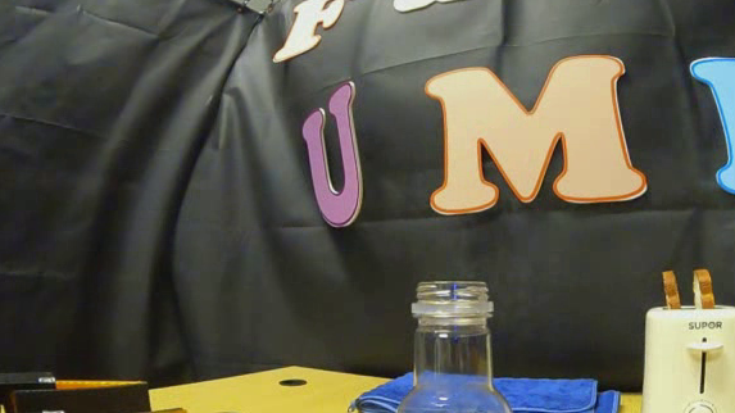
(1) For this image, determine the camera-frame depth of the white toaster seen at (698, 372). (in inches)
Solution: 9.6
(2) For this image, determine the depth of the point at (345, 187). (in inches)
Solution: 31.1
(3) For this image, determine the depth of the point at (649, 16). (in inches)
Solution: 20.3
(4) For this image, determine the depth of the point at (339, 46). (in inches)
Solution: 35.6
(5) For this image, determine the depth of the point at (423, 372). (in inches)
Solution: 6.1
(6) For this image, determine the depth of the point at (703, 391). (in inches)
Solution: 9.2
